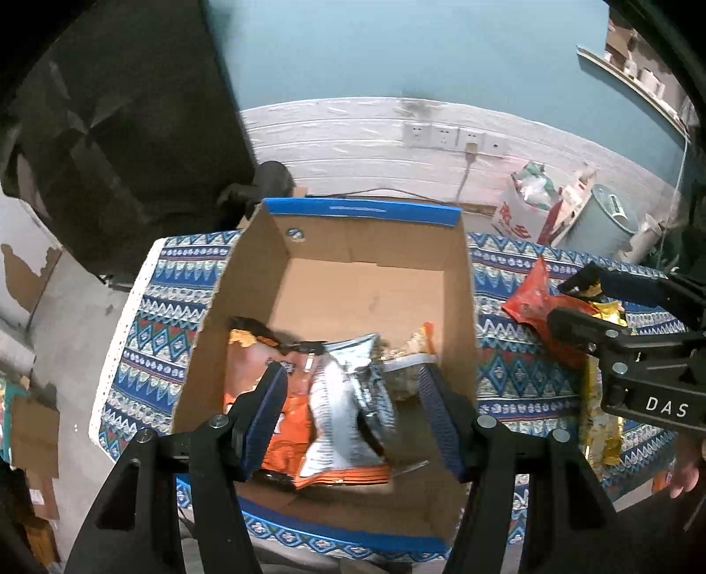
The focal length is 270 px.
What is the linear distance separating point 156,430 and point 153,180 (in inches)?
18.87

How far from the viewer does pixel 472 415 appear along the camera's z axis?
7.7 cm

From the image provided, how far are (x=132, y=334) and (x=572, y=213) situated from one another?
1.22m

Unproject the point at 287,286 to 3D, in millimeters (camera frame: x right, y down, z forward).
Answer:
(-86, -14, 356)

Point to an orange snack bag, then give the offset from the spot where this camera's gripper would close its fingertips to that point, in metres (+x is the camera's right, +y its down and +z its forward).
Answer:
(291, 415), offset (-0.055, 0.073, 0.097)

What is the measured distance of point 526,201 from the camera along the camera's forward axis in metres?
0.62

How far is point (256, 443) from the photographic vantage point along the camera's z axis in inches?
2.85

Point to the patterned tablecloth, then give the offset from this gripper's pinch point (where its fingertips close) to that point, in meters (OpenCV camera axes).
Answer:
[498, 375], offset (0.165, 0.053, 0.132)

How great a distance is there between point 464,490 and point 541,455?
4.55 inches

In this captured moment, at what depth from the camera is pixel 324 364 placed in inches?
9.15

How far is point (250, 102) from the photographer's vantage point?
632 mm

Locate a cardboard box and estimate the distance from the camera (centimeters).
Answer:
(247, 282), 28.0 centimeters

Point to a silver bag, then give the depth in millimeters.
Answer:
(335, 397), 227 millimeters

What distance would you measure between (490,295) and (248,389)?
0.29m

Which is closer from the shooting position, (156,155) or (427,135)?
(156,155)

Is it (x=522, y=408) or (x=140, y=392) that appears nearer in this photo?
(x=522, y=408)

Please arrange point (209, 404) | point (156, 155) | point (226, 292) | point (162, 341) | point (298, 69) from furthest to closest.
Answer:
1. point (298, 69)
2. point (156, 155)
3. point (162, 341)
4. point (226, 292)
5. point (209, 404)

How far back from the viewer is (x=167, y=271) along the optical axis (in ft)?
1.31

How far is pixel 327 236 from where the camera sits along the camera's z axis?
0.33 meters

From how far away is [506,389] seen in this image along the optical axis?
0.839ft

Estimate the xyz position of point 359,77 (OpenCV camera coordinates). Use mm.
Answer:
(22, -600, 559)

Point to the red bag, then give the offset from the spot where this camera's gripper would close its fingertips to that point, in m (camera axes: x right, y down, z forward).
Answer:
[529, 300], offset (0.217, -0.031, 0.148)
